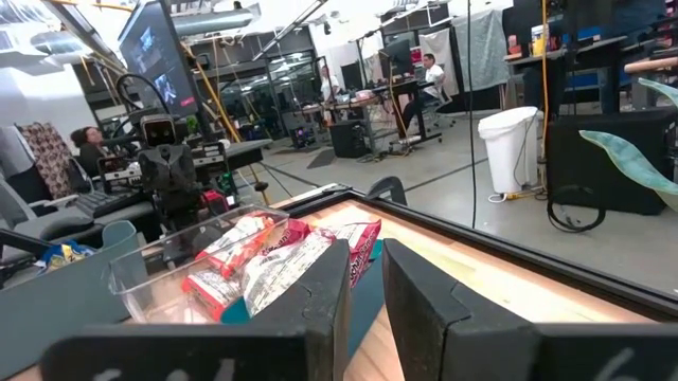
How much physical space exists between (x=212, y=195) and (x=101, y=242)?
17.33 inches

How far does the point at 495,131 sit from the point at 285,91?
3.831m

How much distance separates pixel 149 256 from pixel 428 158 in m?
3.703

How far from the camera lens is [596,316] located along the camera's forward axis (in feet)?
1.051

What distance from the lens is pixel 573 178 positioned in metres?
1.999

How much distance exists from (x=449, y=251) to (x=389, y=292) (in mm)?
430

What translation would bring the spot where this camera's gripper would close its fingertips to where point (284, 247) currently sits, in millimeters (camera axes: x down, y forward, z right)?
(42, 270, -67)

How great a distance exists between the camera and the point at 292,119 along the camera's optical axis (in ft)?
18.245

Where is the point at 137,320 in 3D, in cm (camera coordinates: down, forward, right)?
(15.2, 40.3, -23.5)

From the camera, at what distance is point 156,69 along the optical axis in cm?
111.6

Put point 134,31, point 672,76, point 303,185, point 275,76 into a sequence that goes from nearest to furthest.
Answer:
point 134,31 < point 672,76 < point 303,185 < point 275,76

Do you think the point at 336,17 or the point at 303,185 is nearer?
the point at 303,185

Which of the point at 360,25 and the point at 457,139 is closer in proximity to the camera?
the point at 457,139

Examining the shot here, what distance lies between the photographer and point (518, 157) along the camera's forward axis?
7.982ft

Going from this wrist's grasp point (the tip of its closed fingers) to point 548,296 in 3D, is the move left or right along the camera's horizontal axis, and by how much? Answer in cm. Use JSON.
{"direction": "right", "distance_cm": 21.5}

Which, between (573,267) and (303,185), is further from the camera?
(303,185)

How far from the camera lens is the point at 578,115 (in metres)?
2.080

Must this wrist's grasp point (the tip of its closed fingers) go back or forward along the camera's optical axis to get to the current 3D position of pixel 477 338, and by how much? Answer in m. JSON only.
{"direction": "back", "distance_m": 0.060}

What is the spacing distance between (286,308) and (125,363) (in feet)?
0.104

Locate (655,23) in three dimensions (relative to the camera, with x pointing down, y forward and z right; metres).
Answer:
(-1.043, 2.108, 1.976)

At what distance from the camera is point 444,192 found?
2.887m

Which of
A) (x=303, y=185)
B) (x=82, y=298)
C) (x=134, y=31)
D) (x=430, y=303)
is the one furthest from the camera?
(x=303, y=185)

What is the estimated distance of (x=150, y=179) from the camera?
50.8 cm

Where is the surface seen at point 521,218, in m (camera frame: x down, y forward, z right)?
(0.165, 2.149, 1.172)

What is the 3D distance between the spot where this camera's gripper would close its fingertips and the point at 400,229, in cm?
50.0

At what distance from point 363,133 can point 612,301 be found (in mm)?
4430

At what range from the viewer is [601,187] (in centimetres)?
192.2
